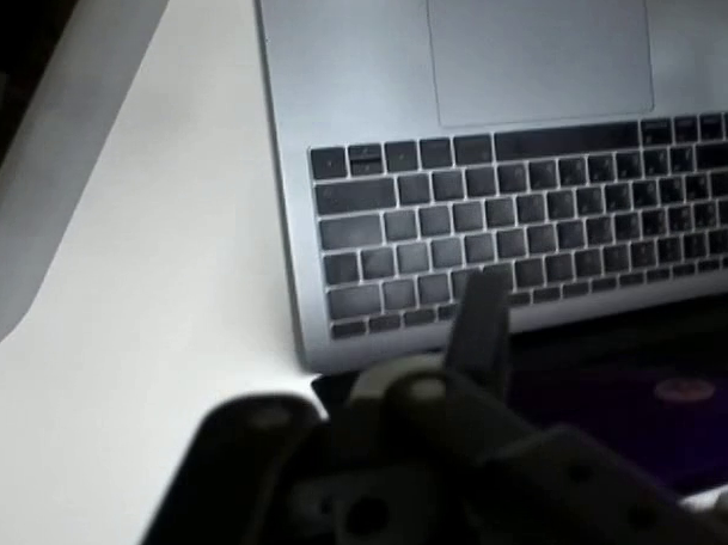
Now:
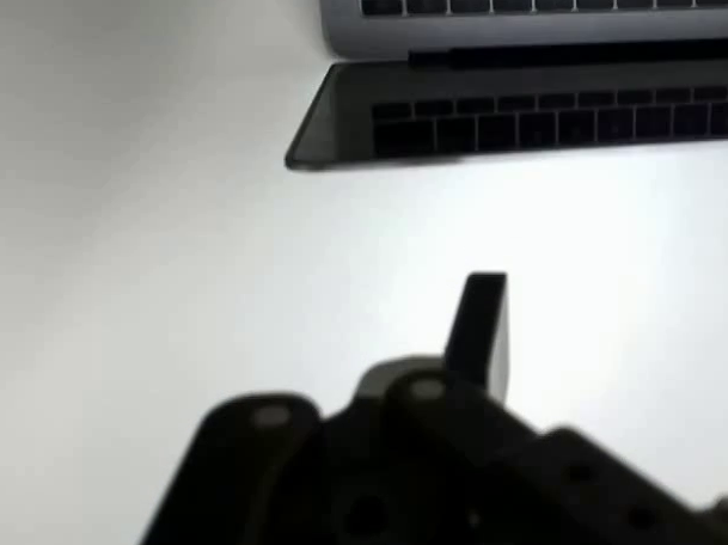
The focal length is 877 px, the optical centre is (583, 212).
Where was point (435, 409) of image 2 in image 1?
on the gripper
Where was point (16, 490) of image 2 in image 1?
out of view
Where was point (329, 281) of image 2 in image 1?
out of view
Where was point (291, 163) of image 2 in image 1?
out of view
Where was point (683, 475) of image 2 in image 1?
out of view
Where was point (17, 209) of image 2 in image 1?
out of view
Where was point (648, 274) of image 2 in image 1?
hidden
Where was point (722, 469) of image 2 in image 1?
out of view
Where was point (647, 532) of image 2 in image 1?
on the gripper
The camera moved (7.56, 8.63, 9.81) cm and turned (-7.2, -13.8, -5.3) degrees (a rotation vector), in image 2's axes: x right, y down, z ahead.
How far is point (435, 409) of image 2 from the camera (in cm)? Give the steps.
Same point in image 1: it moves with the camera, so can't triangulate
Estimated depth ≈ 11.2 cm
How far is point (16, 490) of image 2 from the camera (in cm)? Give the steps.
Same point in image 1: out of view, so can't triangulate
Estimated depth ≈ 40.0 cm
